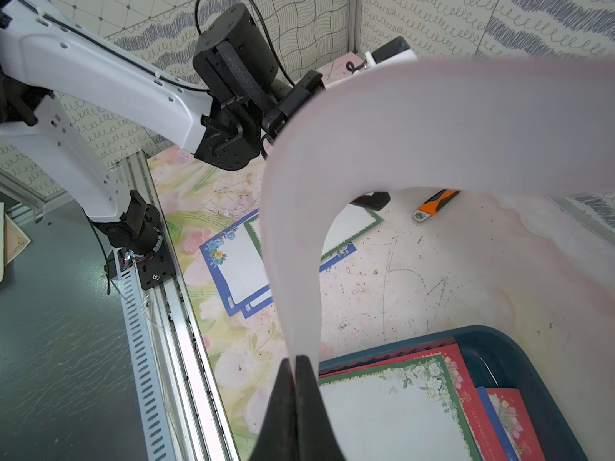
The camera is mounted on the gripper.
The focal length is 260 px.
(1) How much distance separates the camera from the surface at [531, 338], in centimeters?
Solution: 43.0 centimetres
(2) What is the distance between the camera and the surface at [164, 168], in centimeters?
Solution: 67.3 centimetres
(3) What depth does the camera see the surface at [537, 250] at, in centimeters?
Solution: 49.2 centimetres
